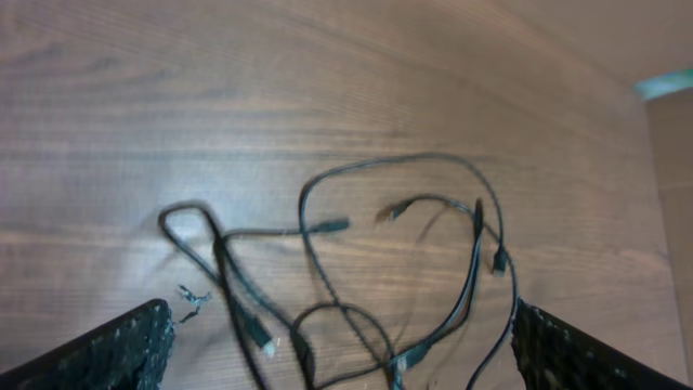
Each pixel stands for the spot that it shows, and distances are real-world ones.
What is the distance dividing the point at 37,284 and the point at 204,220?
0.102 metres

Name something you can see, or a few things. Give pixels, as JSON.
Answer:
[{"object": "cables", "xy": [325, 226]}]

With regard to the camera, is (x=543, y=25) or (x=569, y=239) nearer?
(x=569, y=239)

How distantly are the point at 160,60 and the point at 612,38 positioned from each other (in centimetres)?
73.8

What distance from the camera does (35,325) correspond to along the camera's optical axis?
0.676 feet

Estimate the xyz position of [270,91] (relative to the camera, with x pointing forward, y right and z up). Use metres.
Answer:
(0.310, -0.068, 0.092)

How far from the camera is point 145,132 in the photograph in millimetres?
253

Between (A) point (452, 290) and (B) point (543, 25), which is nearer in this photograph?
(A) point (452, 290)

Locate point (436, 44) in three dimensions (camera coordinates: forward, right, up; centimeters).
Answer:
(44.3, 11.3, 19.0)

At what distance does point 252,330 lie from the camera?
27.2 centimetres

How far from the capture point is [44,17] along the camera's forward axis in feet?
0.757

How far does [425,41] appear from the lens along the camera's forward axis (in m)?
0.431

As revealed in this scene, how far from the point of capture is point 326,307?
0.309 metres

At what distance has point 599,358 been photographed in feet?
0.216

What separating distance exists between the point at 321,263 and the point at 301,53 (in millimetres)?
197

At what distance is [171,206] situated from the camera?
10.02 inches

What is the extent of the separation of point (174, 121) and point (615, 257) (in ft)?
2.386
